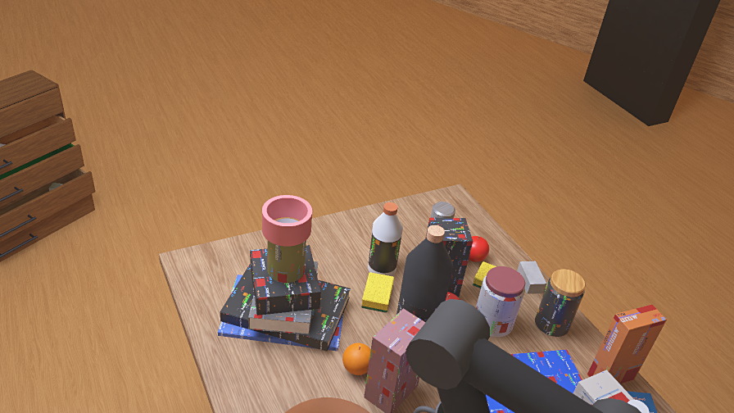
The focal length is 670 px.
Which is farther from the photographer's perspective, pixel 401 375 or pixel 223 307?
pixel 223 307

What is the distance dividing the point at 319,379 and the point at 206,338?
24.8 centimetres

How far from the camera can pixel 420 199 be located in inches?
69.61

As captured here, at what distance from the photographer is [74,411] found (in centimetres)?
208.0

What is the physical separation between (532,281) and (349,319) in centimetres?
42.8

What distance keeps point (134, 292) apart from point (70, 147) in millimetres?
668

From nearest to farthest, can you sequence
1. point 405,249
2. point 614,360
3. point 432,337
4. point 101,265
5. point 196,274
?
point 432,337 < point 614,360 < point 196,274 < point 405,249 < point 101,265

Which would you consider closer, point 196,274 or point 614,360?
point 614,360

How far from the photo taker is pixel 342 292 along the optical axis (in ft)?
4.663

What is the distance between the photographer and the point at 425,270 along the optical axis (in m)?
1.195

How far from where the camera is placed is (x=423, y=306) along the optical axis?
1239 millimetres

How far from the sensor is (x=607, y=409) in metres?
0.867

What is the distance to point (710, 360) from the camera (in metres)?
2.487

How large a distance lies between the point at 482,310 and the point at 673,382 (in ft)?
4.535

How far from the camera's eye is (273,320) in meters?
1.303

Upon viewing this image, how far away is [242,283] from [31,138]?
1.488 m

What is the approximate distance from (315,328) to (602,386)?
21.44 inches

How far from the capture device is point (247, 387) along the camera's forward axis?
1.259 m

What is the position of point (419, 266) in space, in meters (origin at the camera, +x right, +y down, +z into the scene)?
(0.093, 0.108, 1.199)

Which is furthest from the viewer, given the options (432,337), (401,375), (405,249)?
(405,249)

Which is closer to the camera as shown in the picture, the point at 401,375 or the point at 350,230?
the point at 401,375

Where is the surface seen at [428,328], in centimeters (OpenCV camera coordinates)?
(7.9, 15.5, 85.5)

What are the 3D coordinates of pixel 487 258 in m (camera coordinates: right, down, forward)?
(0.288, 0.125, 1.608)
